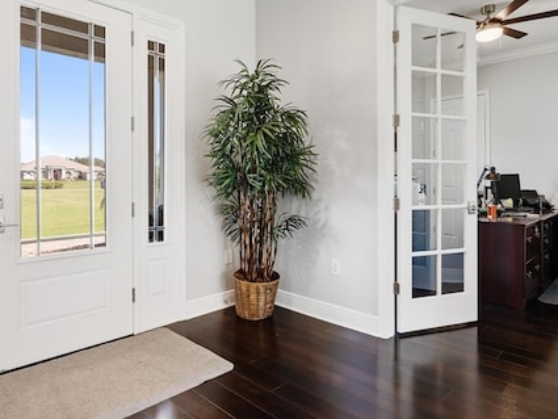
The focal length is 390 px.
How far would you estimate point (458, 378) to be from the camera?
2.34 meters

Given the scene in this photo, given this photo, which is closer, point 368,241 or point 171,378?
point 171,378

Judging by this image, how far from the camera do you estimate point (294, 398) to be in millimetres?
2131

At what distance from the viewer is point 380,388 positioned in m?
2.24

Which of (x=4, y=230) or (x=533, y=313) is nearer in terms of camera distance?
(x=4, y=230)

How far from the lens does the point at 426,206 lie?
301 cm

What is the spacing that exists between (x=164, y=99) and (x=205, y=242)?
1.26 meters

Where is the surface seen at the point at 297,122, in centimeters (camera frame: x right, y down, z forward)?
(14, -66, 297)

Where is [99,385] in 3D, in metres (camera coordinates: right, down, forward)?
(-1.01, 0.97, 2.22)

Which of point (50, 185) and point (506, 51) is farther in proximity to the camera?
point (506, 51)

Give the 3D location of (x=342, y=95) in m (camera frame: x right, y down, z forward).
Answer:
(0.50, -0.91, 3.11)

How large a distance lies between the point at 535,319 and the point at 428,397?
1.71 meters

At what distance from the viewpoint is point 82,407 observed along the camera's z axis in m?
2.00

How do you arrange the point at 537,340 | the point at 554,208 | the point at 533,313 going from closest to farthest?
1. the point at 537,340
2. the point at 533,313
3. the point at 554,208

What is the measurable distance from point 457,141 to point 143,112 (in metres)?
2.42

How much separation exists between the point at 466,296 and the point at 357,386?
4.57ft

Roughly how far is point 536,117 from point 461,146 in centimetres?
289

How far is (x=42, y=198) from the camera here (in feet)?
8.19

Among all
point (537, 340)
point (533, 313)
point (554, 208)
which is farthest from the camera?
point (554, 208)

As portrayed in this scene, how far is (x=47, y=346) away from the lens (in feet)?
8.36

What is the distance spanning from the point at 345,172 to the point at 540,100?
360cm

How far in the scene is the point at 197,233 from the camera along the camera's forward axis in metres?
3.38

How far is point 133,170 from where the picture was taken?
2891 mm
